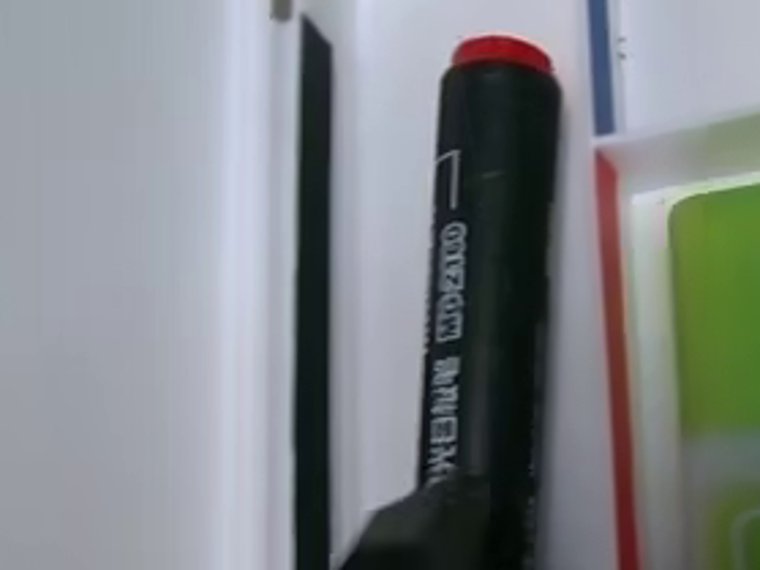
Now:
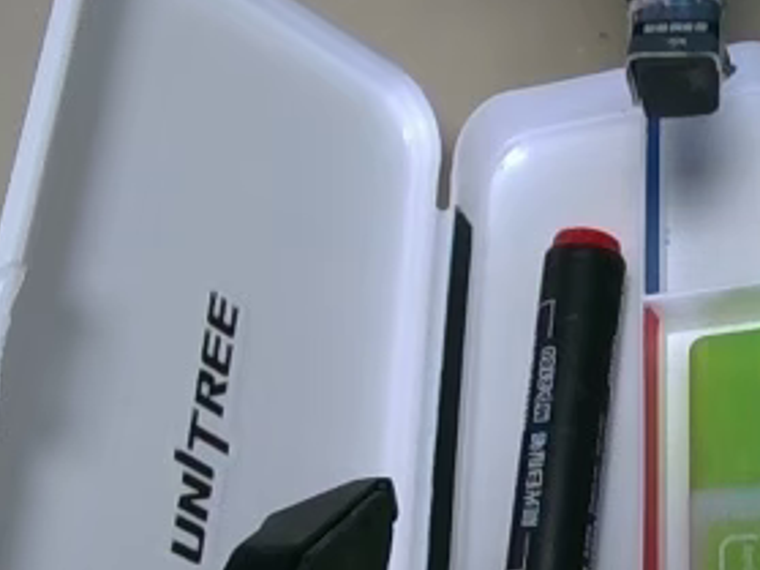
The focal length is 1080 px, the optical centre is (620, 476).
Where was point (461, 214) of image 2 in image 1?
[312, 26]
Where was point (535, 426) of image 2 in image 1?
[440, 348]
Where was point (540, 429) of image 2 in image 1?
[449, 352]
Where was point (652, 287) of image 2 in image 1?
[604, 124]
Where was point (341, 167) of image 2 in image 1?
out of view
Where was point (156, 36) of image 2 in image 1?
out of view
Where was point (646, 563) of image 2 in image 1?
[622, 544]
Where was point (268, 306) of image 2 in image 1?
out of view
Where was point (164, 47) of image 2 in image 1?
out of view
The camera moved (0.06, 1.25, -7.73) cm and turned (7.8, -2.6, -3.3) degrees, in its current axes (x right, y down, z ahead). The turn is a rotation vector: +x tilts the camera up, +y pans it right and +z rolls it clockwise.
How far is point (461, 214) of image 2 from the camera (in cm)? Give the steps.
In image 1: (312, 26)
Lens distortion: small
Without the rotation = (312, 26) rotated by (-7.8, 2.6, 3.3) degrees = (398, 180)
Shift in x = 398 − 461 = -63 px
Pixels from centre = 398 − 620 = -222 px
Depth = (focal length × move right − pixels from centre × move ahead) ÷ shift = (1080 × 0.06 − (-222) × (-7.73)) ÷ (-63) = (64.8 − 1716.06) ÷ (-63) = -1651.26 ÷ (-63) = 26.2 cm
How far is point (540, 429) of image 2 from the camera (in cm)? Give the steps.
In image 1: (449, 352)
Lens distortion: small
Without the rotation = (449, 352) rotated by (-7.8, 2.6, 3.3) degrees = (503, 492)
Shift in y = 492 − 429 = 63 px
Pixels from centre = 492 − 476 = 16 px
Depth = (focal length × move down − pixels from centre × move ahead) ÷ shift = (1080 × 1.25 − 16 × (-7.73)) ÷ 63 = (1350 − (-123.68)) ÷ 63 = 1473.68 ÷ 63 = 23.4 cm
